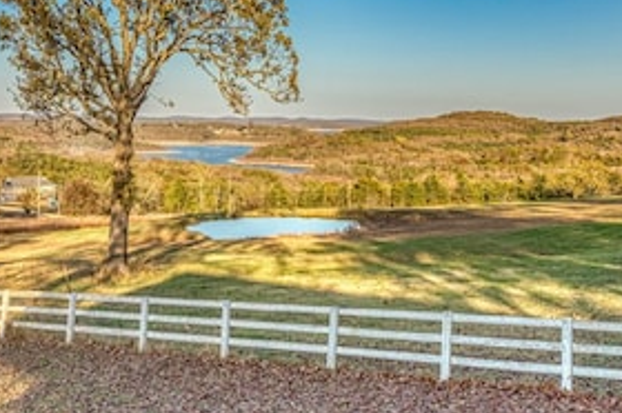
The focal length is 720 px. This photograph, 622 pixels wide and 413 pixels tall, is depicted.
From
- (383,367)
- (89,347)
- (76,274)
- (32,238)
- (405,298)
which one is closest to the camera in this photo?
(383,367)

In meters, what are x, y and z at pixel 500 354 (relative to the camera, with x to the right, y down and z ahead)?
(3.00, 2.35, 12.34)

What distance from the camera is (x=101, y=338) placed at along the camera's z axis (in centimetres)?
1413

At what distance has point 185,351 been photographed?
12.8 meters

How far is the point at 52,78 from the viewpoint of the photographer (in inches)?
739

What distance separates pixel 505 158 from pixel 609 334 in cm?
5337

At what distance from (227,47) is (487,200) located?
34338 millimetres

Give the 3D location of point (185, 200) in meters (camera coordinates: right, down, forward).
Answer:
(-9.86, -0.48, 55.09)

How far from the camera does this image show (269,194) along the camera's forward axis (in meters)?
56.5

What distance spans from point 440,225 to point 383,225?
268cm

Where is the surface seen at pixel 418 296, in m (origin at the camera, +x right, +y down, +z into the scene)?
(2.47, 2.10, 17.78)

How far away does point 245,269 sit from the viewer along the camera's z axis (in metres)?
23.6

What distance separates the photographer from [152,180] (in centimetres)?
6199

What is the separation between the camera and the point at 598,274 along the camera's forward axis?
2045 cm

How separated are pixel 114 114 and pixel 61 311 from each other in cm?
712

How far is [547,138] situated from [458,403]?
2829 inches

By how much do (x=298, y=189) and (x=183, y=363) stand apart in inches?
1701

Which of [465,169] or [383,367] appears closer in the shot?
[383,367]

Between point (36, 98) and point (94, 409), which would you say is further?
point (36, 98)

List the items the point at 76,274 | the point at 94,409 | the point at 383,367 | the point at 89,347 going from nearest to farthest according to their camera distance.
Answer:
the point at 94,409 < the point at 383,367 < the point at 89,347 < the point at 76,274

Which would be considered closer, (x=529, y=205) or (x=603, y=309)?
(x=603, y=309)

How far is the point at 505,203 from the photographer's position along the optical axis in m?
45.7

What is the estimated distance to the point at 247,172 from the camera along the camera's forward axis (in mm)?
65719
